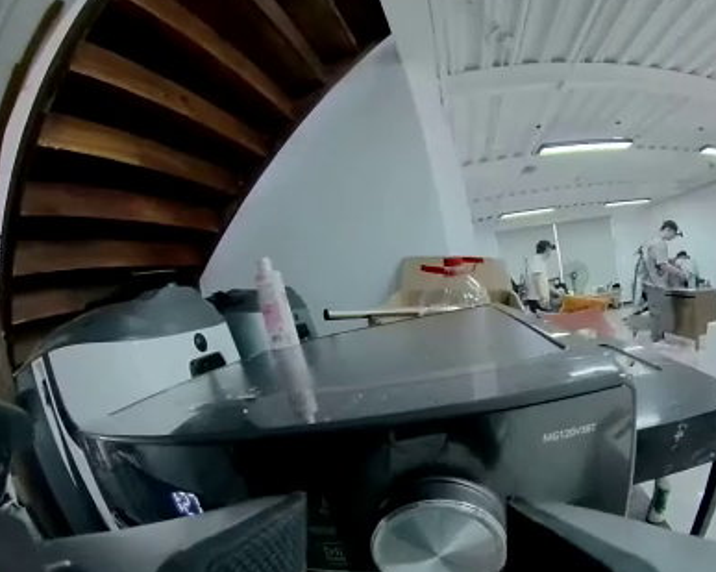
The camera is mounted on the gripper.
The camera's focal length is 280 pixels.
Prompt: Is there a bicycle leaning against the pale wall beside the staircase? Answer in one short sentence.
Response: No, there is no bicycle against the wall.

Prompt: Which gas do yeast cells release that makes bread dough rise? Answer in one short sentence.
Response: Yeast cells release carbon dioxide, which makes the dough rise.

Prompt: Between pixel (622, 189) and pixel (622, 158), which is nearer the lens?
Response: Pixel (622, 158)

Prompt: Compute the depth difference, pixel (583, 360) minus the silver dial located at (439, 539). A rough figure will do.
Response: 4 centimeters

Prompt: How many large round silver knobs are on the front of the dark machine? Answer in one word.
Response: One

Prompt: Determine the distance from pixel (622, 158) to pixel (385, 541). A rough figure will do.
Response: 546 centimeters

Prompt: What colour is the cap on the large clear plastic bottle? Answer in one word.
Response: Red

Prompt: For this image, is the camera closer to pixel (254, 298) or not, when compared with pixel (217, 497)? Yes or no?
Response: No

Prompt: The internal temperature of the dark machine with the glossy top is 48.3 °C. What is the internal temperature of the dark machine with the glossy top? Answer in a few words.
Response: 48.3 °C

